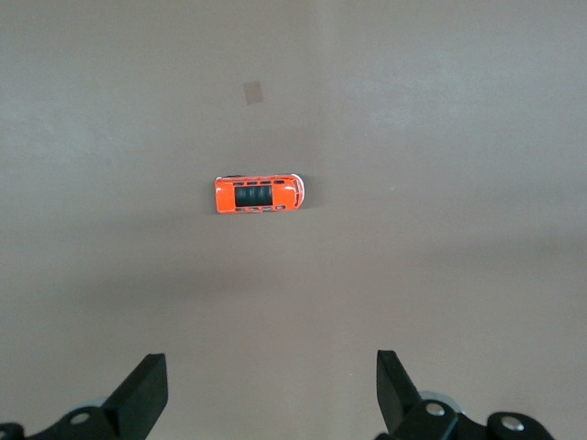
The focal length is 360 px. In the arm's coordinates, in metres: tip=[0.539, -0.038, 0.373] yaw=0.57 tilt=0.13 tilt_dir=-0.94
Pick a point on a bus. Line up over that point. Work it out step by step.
Bus: pixel (259, 193)
Where the gripper would land: (287, 210)
Offset right in the image ~ -0.036 m
Offset up in the image ~ 0.033 m
Image right, in the arm's axes = (cos(yaw), sin(yaw)) = (cos(0.57), sin(0.57)) = (0.842, 0.540)
Image up, in the arm's axes = (-sin(yaw), cos(yaw)) = (-0.540, 0.842)
Move = offset right * image right + offset up * image up = -0.036 * (0.842, 0.540) + 0.033 * (-0.540, 0.842) = (-0.048, 0.008) m
Target = tip + move = (0.539, -0.038) + (-0.048, 0.008) = (0.491, -0.030) m
Distance to move = sqrt((-0.048)**2 + 0.008**2) = 0.049 m
Lined up before moving (within 0.02 m)? 0.049 >= 0.02, so no
